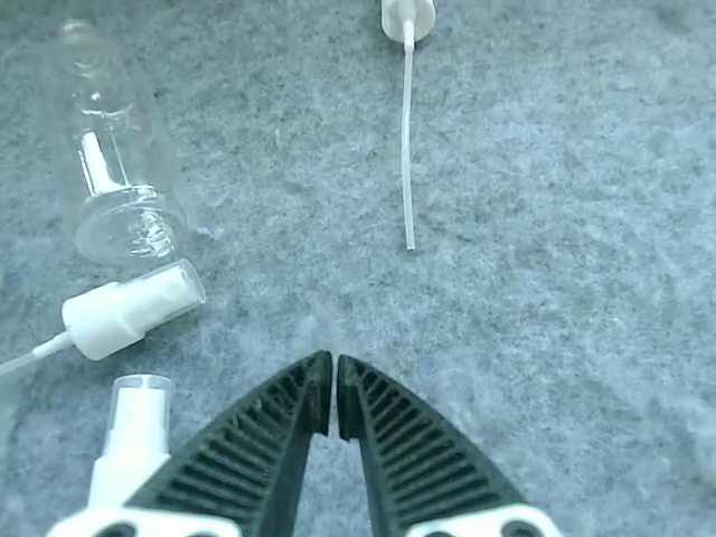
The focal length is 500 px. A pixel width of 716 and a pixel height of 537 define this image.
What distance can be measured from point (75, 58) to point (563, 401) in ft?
0.845

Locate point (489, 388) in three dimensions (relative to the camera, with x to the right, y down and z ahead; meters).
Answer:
(0.037, 0.038, 0.158)

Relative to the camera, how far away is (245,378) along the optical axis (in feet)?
0.549

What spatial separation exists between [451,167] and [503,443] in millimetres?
101

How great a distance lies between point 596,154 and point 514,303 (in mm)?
69

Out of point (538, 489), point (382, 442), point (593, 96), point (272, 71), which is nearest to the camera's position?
point (382, 442)

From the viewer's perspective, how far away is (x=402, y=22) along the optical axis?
0.694 feet

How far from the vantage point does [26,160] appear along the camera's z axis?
0.710 ft

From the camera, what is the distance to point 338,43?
22.6 cm

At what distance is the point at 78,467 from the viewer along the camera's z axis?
16.1cm

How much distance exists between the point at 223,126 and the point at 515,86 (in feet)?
0.401

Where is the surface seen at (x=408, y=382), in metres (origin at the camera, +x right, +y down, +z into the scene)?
(0.012, 0.036, 0.162)

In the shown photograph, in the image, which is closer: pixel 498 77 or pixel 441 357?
pixel 441 357

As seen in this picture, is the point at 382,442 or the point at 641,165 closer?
the point at 382,442

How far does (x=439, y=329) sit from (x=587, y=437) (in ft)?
0.178

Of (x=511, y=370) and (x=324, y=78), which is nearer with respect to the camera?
(x=511, y=370)

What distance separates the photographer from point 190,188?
0.201 meters

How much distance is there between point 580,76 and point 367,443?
0.177m

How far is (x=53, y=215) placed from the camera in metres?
0.203

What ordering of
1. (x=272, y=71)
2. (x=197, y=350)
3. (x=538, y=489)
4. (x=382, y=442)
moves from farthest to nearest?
1. (x=272, y=71)
2. (x=197, y=350)
3. (x=538, y=489)
4. (x=382, y=442)

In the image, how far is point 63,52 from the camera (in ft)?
0.795

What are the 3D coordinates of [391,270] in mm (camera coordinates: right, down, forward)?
(7, 0, 179)

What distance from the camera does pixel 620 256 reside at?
0.172 meters
